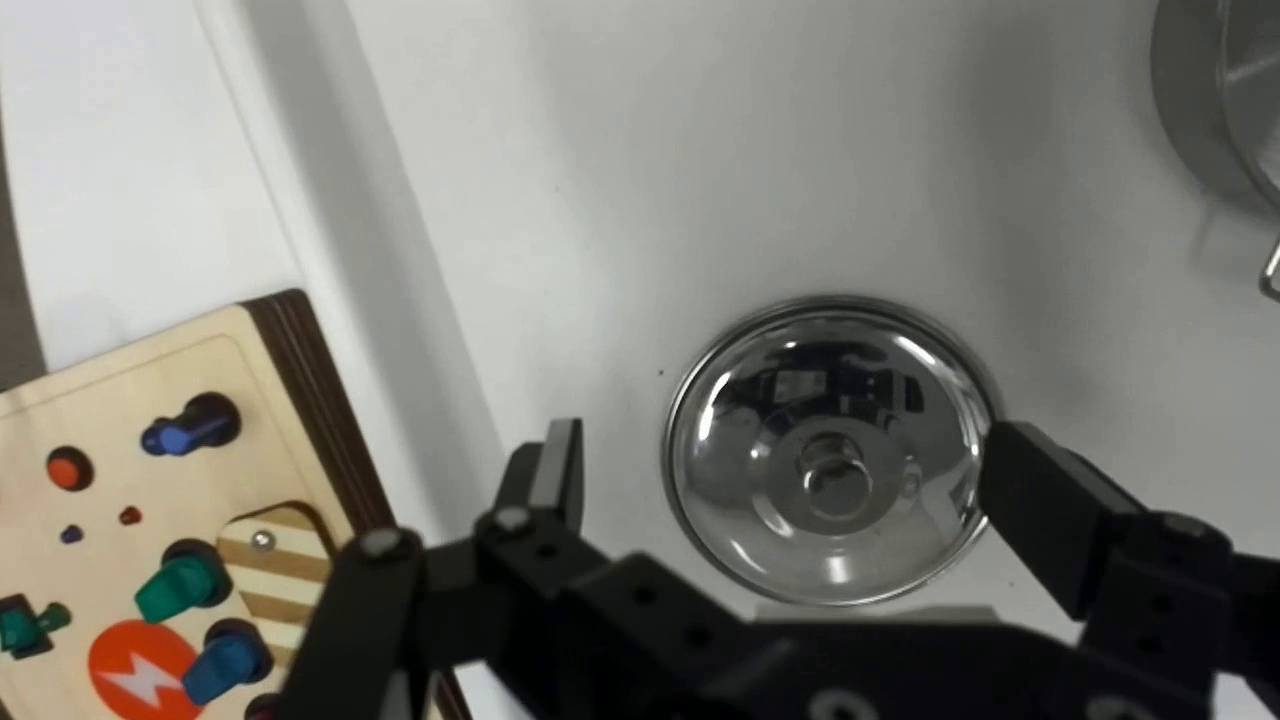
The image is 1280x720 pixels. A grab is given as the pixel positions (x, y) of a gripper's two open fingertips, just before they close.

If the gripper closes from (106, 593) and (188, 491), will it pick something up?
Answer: No

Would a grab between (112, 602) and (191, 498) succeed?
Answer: No

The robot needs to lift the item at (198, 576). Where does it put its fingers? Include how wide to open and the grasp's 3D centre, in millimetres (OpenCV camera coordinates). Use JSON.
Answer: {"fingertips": [[121, 561], [250, 593]], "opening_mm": 42, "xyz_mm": [-138, 65, 222]}

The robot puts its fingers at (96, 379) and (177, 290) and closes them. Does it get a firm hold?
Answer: No

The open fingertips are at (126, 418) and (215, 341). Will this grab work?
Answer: No

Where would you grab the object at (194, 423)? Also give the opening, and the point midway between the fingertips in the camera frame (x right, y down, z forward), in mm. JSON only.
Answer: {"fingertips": [[195, 374], [224, 467]], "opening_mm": 28, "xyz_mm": [-121, 17, 207]}

